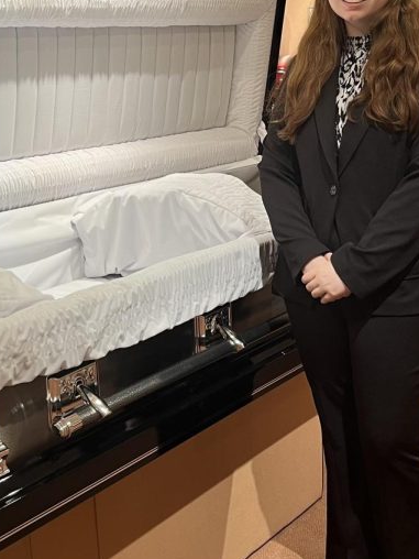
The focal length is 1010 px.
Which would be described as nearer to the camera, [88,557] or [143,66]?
[88,557]

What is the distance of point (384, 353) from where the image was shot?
2.01 meters

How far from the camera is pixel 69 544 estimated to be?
2.08m

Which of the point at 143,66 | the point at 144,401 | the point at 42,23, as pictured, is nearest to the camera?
the point at 144,401

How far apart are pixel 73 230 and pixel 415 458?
1026mm

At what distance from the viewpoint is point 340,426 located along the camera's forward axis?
7.11 feet

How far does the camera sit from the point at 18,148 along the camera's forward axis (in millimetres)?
2509

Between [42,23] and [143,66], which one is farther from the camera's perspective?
[143,66]

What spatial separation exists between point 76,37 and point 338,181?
0.88 m

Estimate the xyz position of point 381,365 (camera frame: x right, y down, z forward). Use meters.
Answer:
(0.34, 0.17, 2.02)

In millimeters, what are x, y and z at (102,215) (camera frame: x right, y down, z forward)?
(-268, -163, 2549)

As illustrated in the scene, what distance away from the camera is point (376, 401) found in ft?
6.69

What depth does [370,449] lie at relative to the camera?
2094 millimetres

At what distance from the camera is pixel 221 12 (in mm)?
2758

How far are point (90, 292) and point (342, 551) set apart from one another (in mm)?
994

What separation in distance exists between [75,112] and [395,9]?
981 mm

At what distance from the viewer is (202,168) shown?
2.96 meters

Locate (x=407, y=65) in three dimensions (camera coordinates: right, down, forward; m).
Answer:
(0.38, -0.41, 1.93)

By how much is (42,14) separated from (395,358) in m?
1.10

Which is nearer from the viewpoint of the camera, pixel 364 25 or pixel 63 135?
pixel 364 25

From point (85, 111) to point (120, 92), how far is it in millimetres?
132

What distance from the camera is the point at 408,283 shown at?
1.99 m

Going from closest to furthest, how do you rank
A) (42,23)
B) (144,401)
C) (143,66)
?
1. (144,401)
2. (42,23)
3. (143,66)
